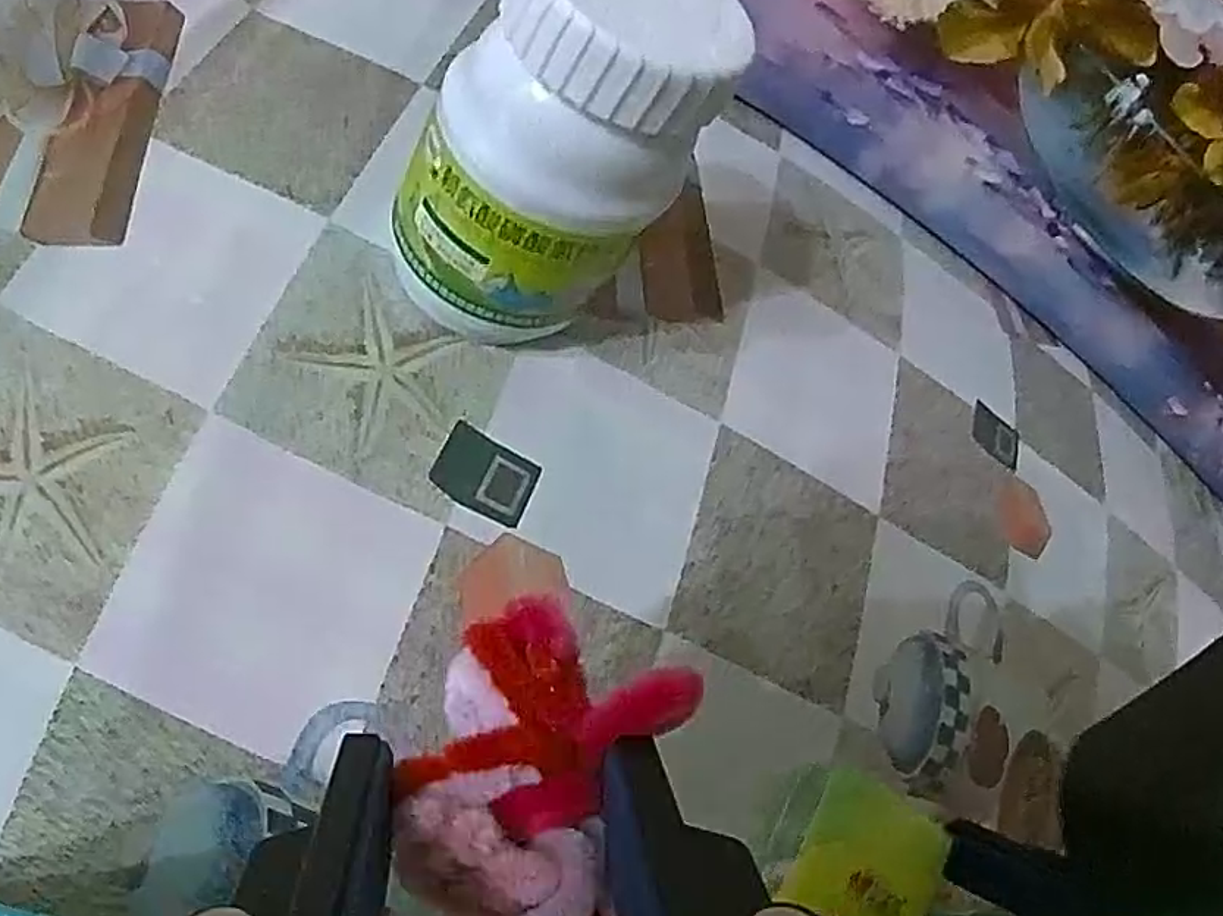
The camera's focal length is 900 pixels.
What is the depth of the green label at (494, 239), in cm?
21.6
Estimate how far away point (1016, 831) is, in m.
0.24
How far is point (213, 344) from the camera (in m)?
0.21
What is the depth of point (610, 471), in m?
0.23
